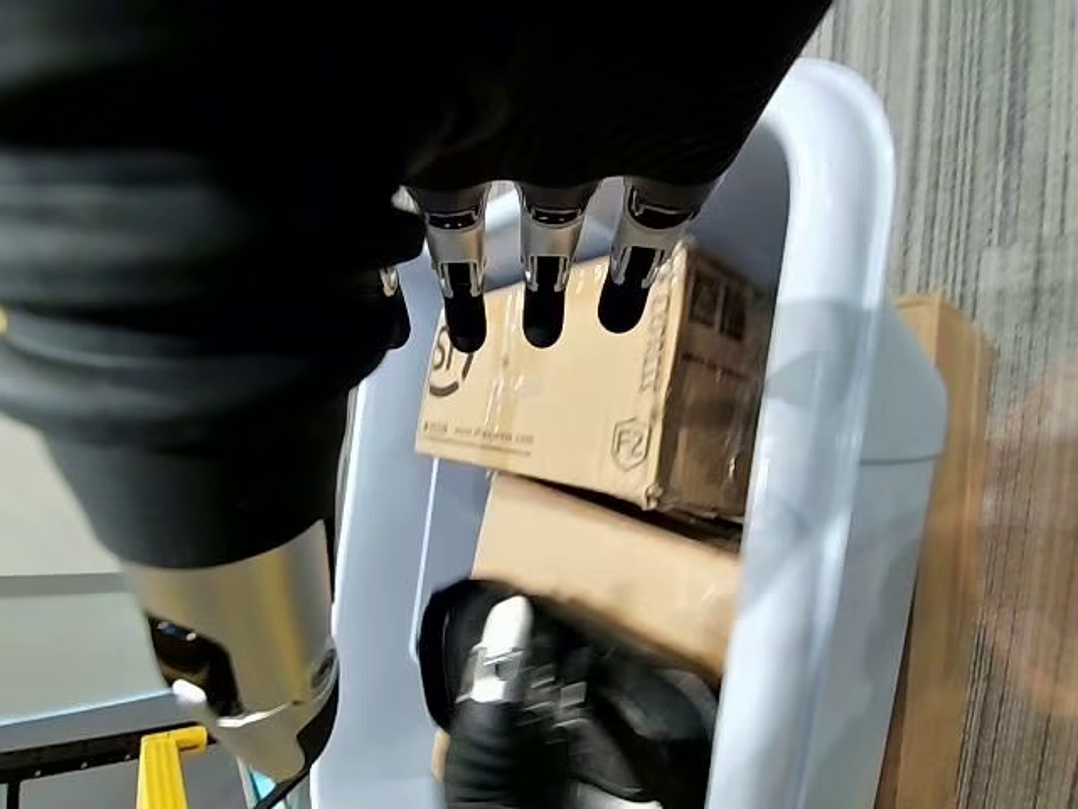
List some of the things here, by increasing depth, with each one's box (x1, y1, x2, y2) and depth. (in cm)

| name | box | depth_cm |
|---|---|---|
| light blue plastic bin | [313, 61, 947, 809] | 15.8 |
| brown cardboard box | [416, 246, 771, 516] | 25.5 |
| brown cardboard box | [473, 474, 739, 681] | 27.6 |
| brown cardboard box | [876, 295, 994, 809] | 37.4 |

